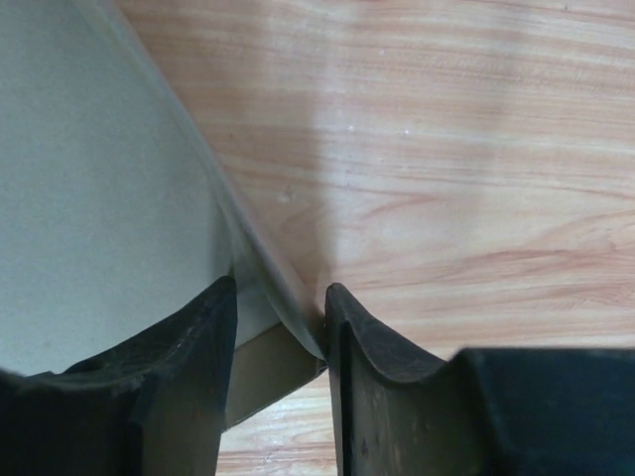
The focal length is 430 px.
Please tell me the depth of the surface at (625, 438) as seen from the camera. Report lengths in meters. ~0.031 meters
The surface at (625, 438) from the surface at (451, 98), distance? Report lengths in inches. ~4.9 inches
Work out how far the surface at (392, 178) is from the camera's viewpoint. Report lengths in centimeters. ~14.7 centimeters
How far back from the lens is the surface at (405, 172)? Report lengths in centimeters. ~14.7 centimeters
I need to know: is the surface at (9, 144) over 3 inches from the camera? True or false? true
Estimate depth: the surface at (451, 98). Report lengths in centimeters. ~14.0 centimeters
